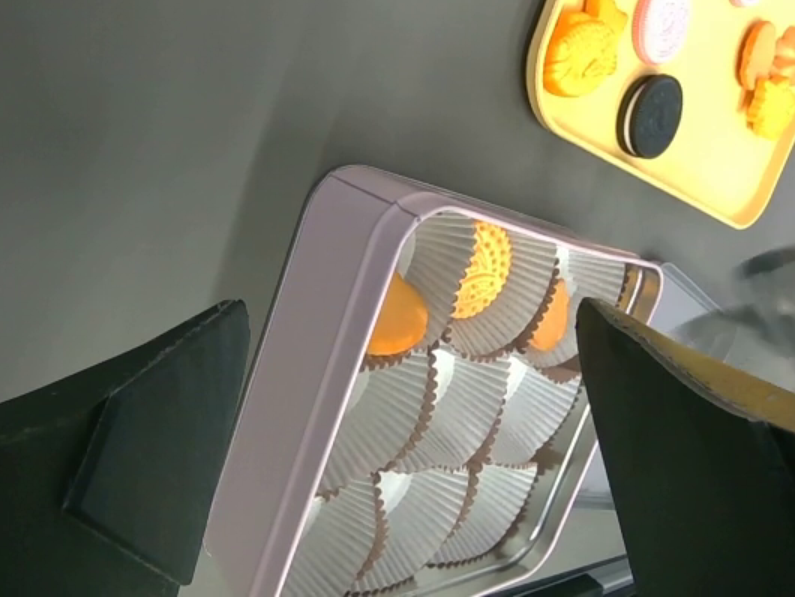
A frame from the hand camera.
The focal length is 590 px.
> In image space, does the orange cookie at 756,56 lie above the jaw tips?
Yes.
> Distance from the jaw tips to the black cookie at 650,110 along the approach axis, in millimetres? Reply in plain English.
The approach depth from the fingertips to the black cookie at 650,110 is about 179 millimetres.
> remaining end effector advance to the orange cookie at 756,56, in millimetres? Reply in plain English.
Looking down the gripper's axis, the fingertips are behind the orange cookie at 756,56 by 258 millimetres.
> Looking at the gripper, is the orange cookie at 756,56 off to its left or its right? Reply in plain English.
For alignment with the orange cookie at 756,56, the direction of travel is right.
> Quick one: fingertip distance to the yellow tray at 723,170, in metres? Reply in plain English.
Measured from the fingertips, the yellow tray at 723,170 is 0.357 metres away.
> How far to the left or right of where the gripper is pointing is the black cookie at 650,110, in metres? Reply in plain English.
The left/right displacement of the black cookie at 650,110 relative to the tool tip is 0.130 metres to the right.
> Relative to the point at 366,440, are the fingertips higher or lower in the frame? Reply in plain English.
The fingertips are higher in the frame.
